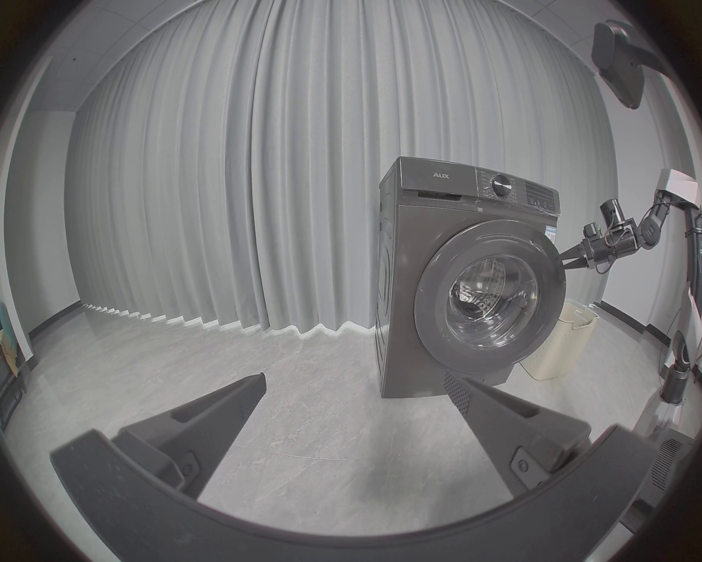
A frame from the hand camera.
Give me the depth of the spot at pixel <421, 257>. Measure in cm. 49.1 cm
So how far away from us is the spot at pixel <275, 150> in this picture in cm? 84.3 cm
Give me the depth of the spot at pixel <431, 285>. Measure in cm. 48.8 cm
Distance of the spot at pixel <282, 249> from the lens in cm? 102.7 cm
